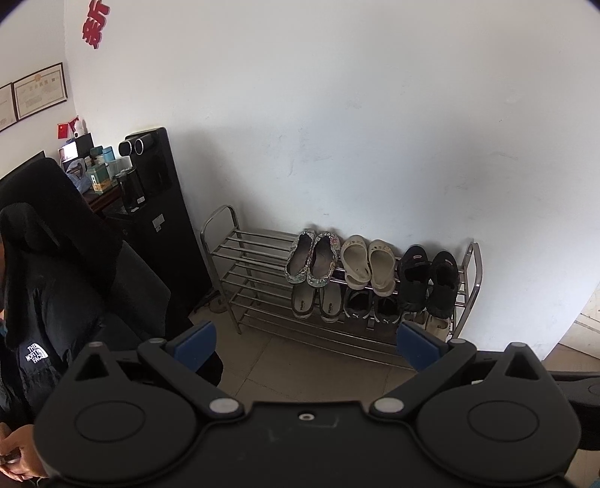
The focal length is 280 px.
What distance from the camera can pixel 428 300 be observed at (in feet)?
2.571

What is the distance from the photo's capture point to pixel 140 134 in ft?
3.591

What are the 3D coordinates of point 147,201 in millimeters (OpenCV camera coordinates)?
(-742, -271, 1140)

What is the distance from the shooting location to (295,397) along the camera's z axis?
111.2 cm

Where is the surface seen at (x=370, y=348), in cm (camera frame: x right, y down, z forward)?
(30.0, 41.9, 125.6)

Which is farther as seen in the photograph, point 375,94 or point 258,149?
point 258,149

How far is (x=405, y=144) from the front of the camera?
767mm

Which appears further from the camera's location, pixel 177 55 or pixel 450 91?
pixel 177 55

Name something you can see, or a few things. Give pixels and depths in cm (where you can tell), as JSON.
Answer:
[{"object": "black cabinet", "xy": [165, 210], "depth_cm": 123.8}, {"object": "steel shoe rack", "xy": [240, 259], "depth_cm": 115.2}, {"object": "black jacket", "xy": [56, 300]}, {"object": "cluttered desk", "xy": [101, 180], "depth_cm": 115.9}]

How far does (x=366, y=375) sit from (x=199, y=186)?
1159 mm

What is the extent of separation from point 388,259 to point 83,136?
6.598 ft

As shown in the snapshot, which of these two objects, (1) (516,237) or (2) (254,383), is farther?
(2) (254,383)

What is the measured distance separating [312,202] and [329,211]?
0.235 ft

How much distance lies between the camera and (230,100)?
892 mm

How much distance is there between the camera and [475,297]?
0.717m

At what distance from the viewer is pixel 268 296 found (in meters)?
1.424

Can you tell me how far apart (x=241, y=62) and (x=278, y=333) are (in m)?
1.217

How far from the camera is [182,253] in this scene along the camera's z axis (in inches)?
55.10
